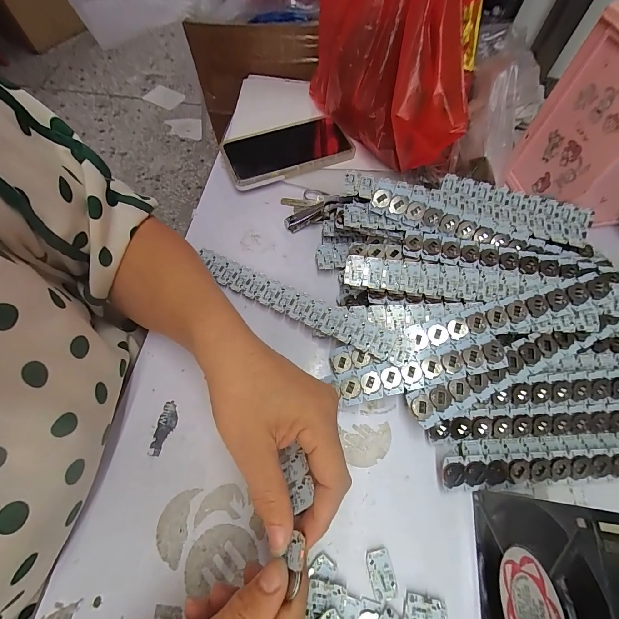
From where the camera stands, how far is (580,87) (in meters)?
0.30

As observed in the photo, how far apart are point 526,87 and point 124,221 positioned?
44.0 cm

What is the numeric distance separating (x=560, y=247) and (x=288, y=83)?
44.1cm

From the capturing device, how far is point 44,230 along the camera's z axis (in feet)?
0.69

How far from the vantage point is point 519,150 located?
388mm

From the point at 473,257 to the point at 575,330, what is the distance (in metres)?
0.11

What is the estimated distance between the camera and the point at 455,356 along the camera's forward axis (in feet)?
0.89

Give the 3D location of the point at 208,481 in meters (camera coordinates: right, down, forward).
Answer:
(-0.084, 0.144, 0.262)

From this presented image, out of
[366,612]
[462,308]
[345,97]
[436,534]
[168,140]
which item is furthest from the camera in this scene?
[168,140]

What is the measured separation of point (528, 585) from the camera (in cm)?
19.1

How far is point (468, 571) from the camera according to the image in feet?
0.79

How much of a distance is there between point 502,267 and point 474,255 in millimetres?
27

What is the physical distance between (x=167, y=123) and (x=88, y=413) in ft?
6.19

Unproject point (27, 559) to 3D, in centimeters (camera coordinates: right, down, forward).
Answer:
(-16.8, 14.9, 18.6)

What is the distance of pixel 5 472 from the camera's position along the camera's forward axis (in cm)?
17.7

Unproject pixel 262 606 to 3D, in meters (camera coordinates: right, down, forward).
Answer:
(-0.024, 0.155, 0.163)

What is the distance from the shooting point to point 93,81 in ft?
5.94

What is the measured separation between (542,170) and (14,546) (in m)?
0.56

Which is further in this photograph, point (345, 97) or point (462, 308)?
point (345, 97)

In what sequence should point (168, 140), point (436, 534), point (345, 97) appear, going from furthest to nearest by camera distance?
point (168, 140) → point (345, 97) → point (436, 534)

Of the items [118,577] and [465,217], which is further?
[465,217]

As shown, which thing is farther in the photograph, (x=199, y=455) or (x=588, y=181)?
(x=588, y=181)

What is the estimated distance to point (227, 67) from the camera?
51.3 cm
